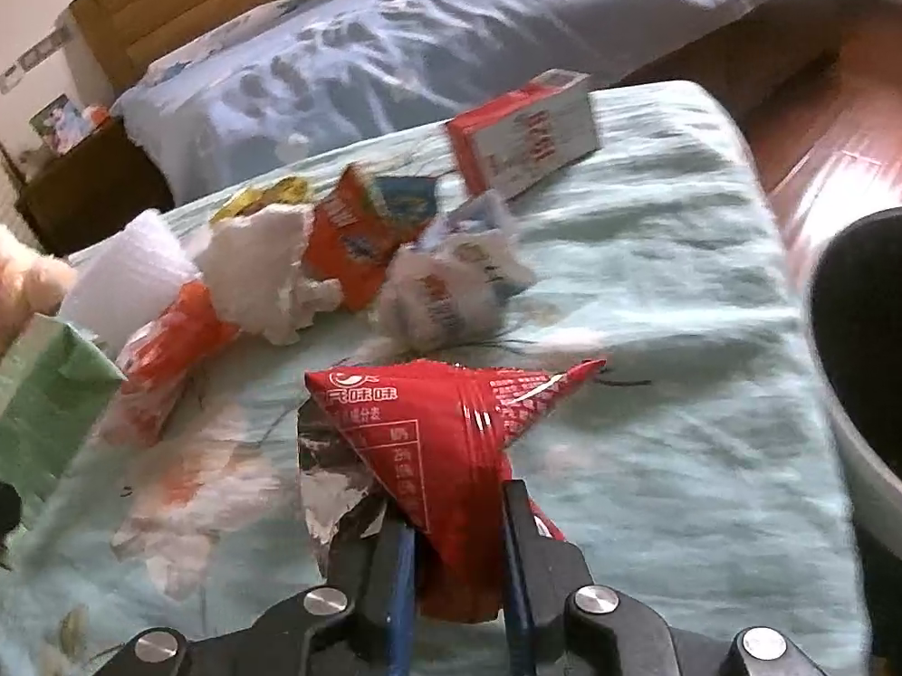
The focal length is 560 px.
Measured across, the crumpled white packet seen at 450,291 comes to 6.3 cm.
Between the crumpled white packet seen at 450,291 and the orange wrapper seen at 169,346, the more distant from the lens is the orange wrapper.
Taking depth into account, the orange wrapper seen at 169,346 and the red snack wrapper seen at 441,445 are 21.4 cm apart.
